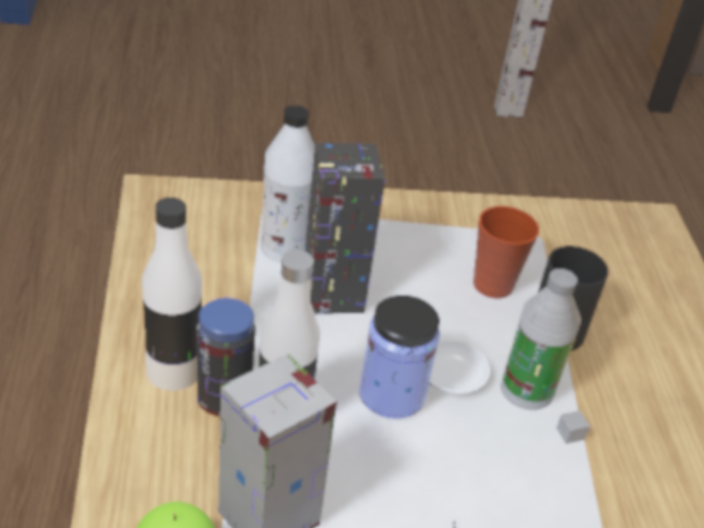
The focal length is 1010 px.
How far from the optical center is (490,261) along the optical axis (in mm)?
1265

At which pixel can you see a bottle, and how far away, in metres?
(286, 186), 1.238 metres

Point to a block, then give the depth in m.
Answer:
[572,427], 1.111 m

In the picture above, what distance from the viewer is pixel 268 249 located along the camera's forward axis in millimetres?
1312

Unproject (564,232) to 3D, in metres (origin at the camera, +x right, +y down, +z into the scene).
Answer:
(0.306, -0.046, 1.439)

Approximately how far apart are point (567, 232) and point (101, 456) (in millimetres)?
731

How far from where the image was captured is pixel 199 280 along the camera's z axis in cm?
106.0

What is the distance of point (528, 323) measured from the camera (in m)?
1.093

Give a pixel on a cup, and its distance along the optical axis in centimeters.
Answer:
(501, 256), 125.1 centimeters

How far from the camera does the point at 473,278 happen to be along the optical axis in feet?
4.326

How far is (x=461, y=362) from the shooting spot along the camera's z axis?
1.203 meters

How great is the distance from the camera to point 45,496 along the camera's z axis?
1.840 meters

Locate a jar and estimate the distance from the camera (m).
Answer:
(399,355), 1.057 m

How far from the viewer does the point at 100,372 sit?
1139mm

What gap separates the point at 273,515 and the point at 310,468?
0.184 ft

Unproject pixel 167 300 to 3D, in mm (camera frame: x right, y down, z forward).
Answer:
(-187, 38, 1044)
